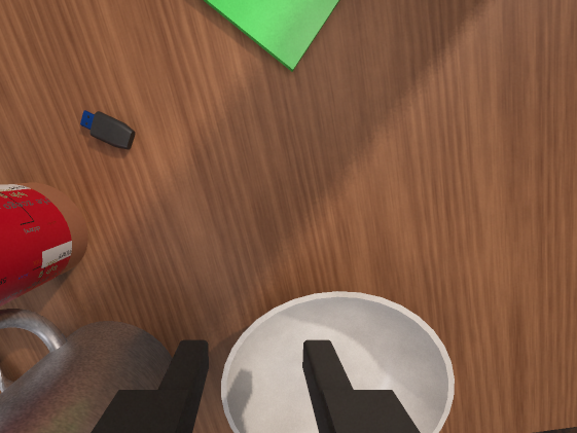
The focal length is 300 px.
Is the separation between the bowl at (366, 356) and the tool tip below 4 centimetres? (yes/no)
No.

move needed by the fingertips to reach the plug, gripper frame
7.6 centimetres left, 9.8 centimetres up, 5.1 centimetres forward.

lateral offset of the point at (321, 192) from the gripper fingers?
3.6 centimetres right.

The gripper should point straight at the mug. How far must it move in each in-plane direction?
9.5 centimetres left, 2.1 centimetres down.

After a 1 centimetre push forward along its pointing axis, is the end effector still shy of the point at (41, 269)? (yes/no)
Yes.

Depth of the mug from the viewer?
12.7 centimetres.

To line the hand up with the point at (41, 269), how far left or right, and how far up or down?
10.5 centimetres left, 3.0 centimetres up.

